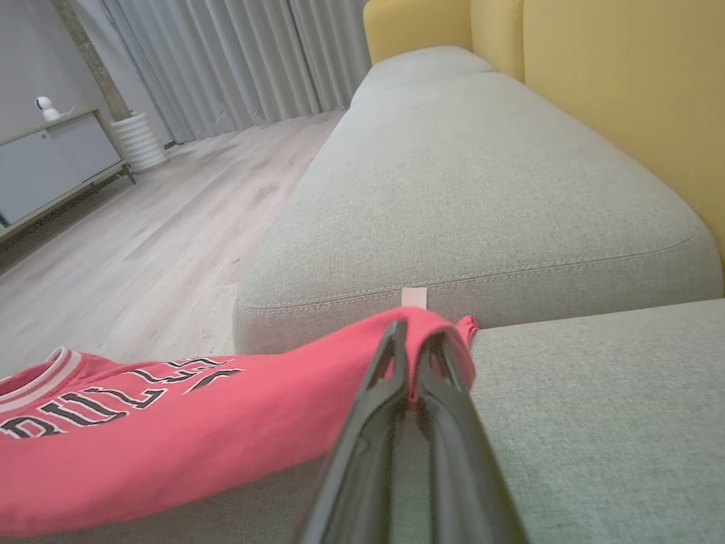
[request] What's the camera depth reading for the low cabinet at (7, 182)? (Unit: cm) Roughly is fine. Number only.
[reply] 196
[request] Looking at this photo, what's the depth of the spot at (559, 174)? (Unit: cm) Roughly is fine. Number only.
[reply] 45
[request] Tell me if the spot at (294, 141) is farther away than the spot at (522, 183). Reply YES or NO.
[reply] YES
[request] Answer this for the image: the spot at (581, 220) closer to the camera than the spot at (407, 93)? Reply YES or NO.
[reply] YES
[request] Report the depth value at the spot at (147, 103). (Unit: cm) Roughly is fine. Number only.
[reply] 352
